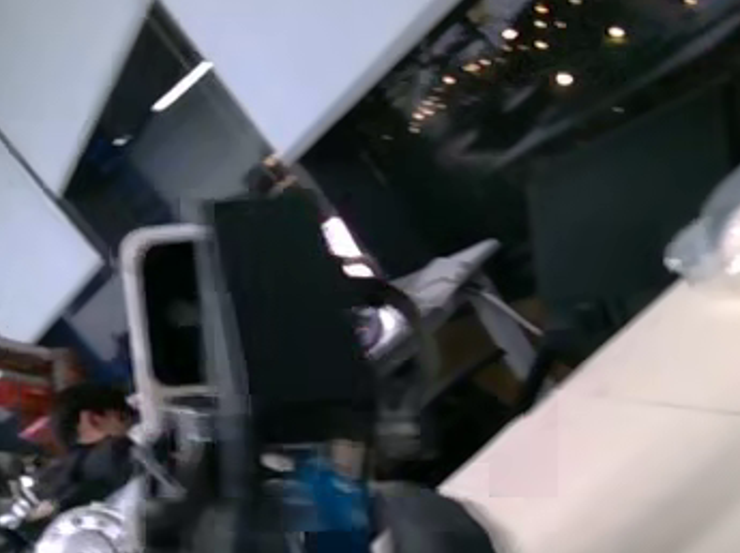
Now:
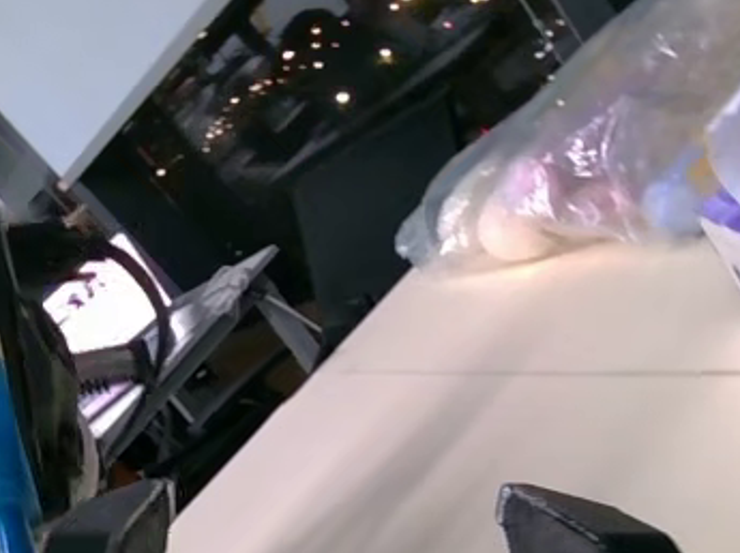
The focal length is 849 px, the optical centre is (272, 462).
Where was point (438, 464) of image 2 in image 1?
[722, 523]
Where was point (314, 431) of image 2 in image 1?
[554, 457]
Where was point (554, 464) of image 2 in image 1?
out of view
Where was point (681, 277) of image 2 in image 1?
out of view
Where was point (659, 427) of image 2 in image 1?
out of view
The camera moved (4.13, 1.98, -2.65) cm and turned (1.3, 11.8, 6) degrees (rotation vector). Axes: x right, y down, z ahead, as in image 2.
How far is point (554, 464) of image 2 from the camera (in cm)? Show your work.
In image 1: out of view, so can't triangulate
Depth ≈ 38.6 cm
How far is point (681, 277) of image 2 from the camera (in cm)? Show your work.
In image 1: out of view, so can't triangulate
Depth ≈ 42.6 cm
